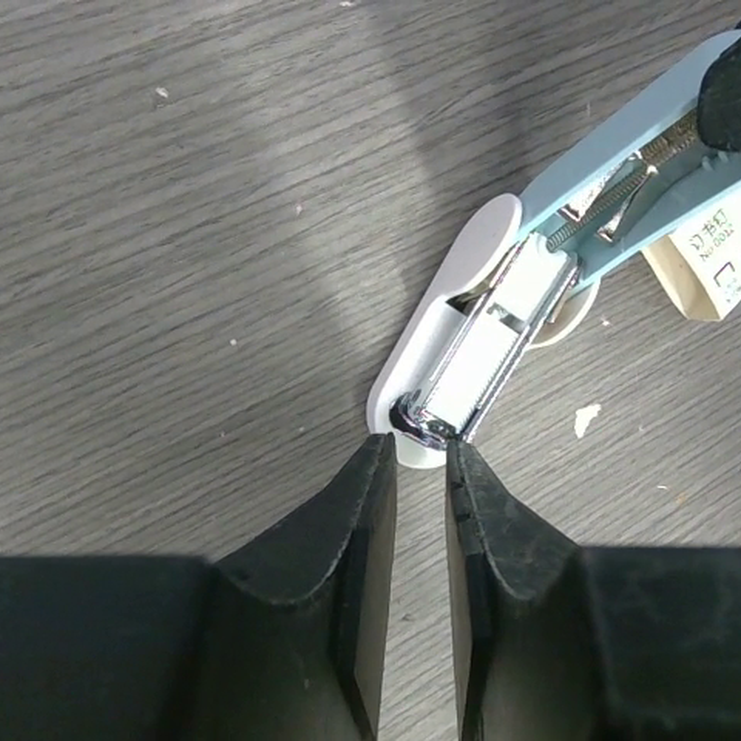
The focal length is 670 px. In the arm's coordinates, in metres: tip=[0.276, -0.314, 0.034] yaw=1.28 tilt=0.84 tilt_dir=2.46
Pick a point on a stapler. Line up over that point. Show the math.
Stapler: pixel (639, 176)
Going straight down, the gripper lands at: (409, 449)
Gap right in the picture ≈ 0.039 m
Gap up in the picture ≈ 0.059 m
Picture right, in the arm's axes = (cos(yaw), sin(yaw)) = (cos(1.28), sin(1.28)) = (0.287, 0.958)
Picture up, in the arm's axes = (-sin(yaw), cos(yaw)) = (-0.958, 0.287)
Move = gap right × picture right + gap up × picture up = 0.039 × (0.287, 0.958) + 0.059 × (-0.958, 0.287) = (-0.045, 0.054) m
New position = tip + move = (0.276, -0.314) + (-0.045, 0.054) = (0.231, -0.260) m
Distance to move = √((-0.045)² + 0.054²) = 0.070 m
Lined up to begin with (within 0.02 m)? 0.070 ≥ 0.02, so no
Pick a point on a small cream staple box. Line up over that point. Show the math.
Small cream staple box: pixel (717, 253)
Going straight down, the gripper lands at: (409, 449)
Gap right in the picture ≈ 0.083 m
Gap up in the picture ≈ 0.046 m
Picture right, in the arm's axes = (cos(yaw), sin(yaw)) = (cos(1.28), sin(1.28)) = (0.287, 0.958)
Picture up, in the arm's axes = (-sin(yaw), cos(yaw)) = (-0.958, 0.287)
Move = gap right × picture right + gap up × picture up = 0.083 × (0.287, 0.958) + 0.046 × (-0.958, 0.287) = (-0.020, 0.093) m
New position = tip + move = (0.276, -0.314) + (-0.020, 0.093) = (0.256, -0.221) m
Distance to move = √((-0.020)² + 0.093²) = 0.095 m
Lined up to begin with (within 0.02 m)? 0.095 ≥ 0.02, so no
